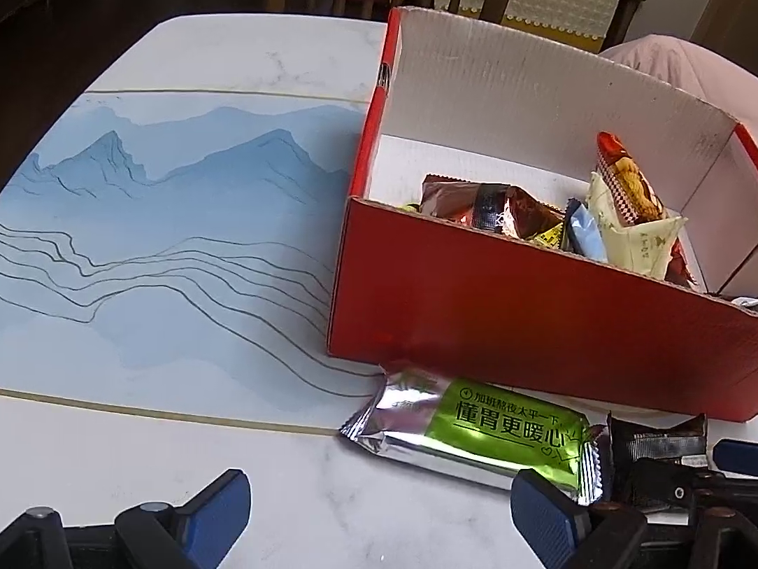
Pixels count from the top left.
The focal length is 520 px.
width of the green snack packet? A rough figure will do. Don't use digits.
Forty-six millimetres
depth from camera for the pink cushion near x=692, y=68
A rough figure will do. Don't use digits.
Six hundred fifty-three millimetres
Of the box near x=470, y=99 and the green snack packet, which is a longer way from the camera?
The box
